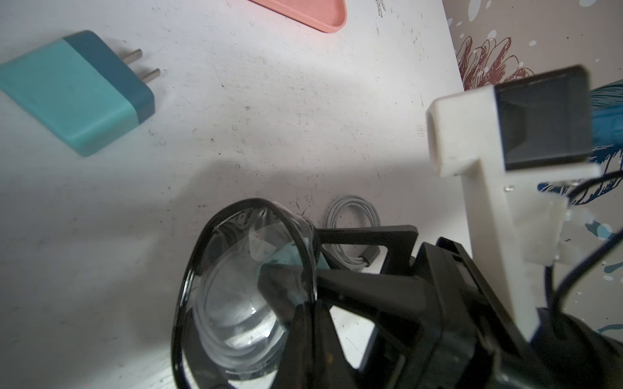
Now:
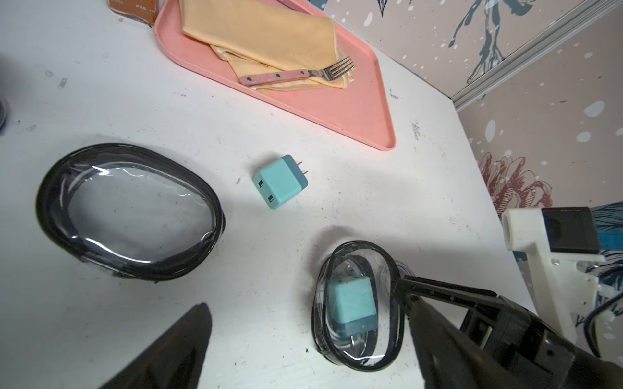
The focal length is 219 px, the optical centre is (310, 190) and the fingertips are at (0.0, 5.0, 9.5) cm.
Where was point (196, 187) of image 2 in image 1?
out of view
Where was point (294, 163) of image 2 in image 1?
[110, 55]
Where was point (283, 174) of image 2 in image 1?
[66, 79]
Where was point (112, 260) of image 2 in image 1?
out of view
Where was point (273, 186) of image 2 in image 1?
[38, 108]
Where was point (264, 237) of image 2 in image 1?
[71, 216]
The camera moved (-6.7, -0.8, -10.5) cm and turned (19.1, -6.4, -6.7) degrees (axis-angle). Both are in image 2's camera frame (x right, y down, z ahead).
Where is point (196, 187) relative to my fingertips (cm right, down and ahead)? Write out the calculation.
In image 1: out of view, so can't triangulate
Depth by eye ≈ 17.7 cm
Right of the camera = (x − centre x) × depth ÷ focal length = (196 − 310) × 17.7 ÷ 219 = -9.2 cm
Down from the camera = (y − centre y) × depth ÷ focal length = (187 − 190) × 17.7 ÷ 219 = -0.2 cm
Offset = (right, down, depth) − fingertips = (-9.2, -0.2, 17.7) − (0.0, 5.0, 9.5) = (-9.2, -5.2, 8.2) cm
If I closed now, would that point be between the fingertips? no
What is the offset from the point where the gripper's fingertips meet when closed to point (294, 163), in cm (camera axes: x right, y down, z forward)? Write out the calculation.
In image 1: (110, 55)
Lens distortion: small
Without the rotation = (110, 55) rotated by (-19.1, 6.4, 6.7) degrees = (182, 132)
Disparity in x = 182 − 294 = -112 px
Pixels from centre = 182 − 310 = -128 px
Depth = (focal length × move right − pixels from centre × move ahead) ÷ disparity = (219 × (-6.7) − (-128) × (-10.5)) ÷ (-112) = (-1467.3 − 1344) ÷ (-112) = -2811.3 ÷ (-112) = 25.1 cm
Right of the camera ≈ -1.8 cm
Down from the camera ≈ -2.8 cm
Offset = (right, down, depth) − fingertips = (-1.8, -2.8, 25.1) − (0.0, 5.0, 9.5) = (-1.8, -7.8, 15.6) cm
If I closed now, would that point be between the fingertips? no
